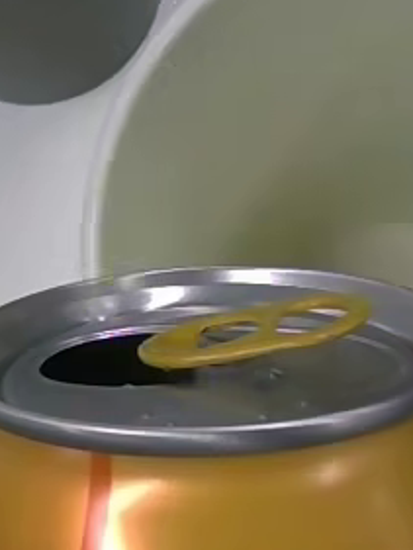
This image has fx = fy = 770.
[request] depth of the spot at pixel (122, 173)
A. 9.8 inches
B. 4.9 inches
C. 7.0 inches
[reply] A
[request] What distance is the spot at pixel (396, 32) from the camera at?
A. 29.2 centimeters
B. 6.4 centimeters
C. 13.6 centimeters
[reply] A
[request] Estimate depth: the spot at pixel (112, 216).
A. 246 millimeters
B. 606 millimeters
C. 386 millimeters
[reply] A
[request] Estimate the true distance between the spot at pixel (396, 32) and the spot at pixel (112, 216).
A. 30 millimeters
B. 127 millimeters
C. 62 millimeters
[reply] B
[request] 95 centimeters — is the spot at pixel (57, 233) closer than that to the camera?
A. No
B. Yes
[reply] B
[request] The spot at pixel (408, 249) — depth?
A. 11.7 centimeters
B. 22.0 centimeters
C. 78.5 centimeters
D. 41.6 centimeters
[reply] D
